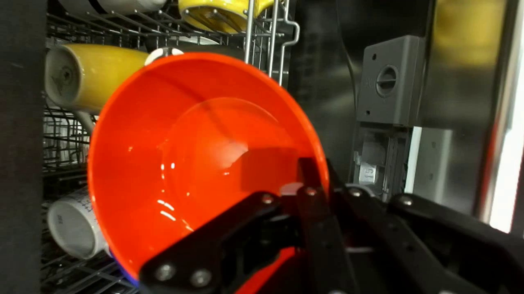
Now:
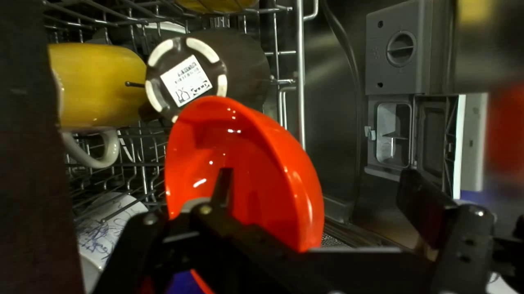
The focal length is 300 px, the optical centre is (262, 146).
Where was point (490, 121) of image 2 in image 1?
[448, 156]
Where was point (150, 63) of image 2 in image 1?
[145, 63]
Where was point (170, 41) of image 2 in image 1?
[161, 49]
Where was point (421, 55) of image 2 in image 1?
[401, 89]
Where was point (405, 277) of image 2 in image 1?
on the gripper
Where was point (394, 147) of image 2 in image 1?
[376, 174]
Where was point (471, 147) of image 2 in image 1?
[431, 180]
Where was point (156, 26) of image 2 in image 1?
[176, 39]
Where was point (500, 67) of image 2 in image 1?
[461, 106]
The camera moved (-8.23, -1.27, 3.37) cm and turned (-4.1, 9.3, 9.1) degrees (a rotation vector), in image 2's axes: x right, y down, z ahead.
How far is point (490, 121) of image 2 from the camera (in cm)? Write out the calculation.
Match in image 1: (448, 156)
Lens distortion: small
Without the rotation = (448, 156) rotated by (4.1, -9.3, -9.1) degrees = (385, 111)
Shift in x = 385 - 490 = -105 px
Pixels from centre = 385 - 262 = 123 px
Depth = (focal length * move right - pixels from centre * move ahead) / shift = (300 * (-8.23) - 123 * 3.37) / (-105) = (-2469 - 414.51) / (-105) = -2883.51 / (-105) = 27.5 cm
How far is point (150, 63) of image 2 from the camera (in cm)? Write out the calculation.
Match in image 1: (145, 63)
Lens distortion: small
Without the rotation = (145, 63) rotated by (4.1, -9.3, -9.1) degrees = (66, 57)
Shift in x = 66 - 150 = -84 px
Pixels from centre = 66 - 262 = -196 px
Depth = (focal length * move right - pixels from centre * move ahead) / shift = (300 * (-8.23) - (-196) * 3.37) / (-84) = (-2469 - (-660.52)) / (-84) = -1808.48 / (-84) = 21.5 cm
